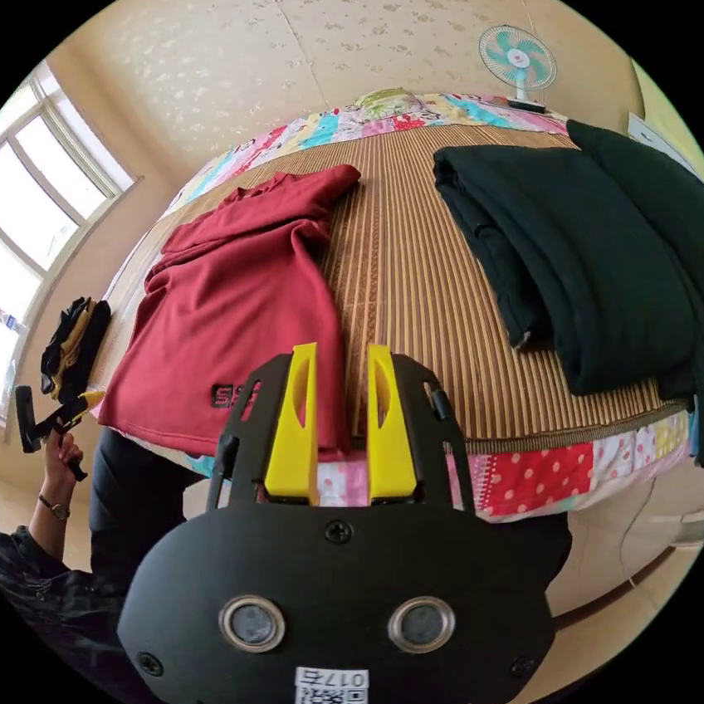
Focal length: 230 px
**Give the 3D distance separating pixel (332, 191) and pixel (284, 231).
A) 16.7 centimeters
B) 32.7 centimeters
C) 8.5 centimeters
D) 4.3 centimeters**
A

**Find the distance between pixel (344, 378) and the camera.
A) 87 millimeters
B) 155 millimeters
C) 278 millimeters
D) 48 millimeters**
C

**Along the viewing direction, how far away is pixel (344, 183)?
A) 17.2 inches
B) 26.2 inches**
A

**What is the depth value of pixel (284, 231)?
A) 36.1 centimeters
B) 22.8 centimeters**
A

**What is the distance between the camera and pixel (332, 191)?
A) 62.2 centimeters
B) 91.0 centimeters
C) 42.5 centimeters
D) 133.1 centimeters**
C

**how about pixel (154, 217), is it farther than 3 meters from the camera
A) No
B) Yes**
A

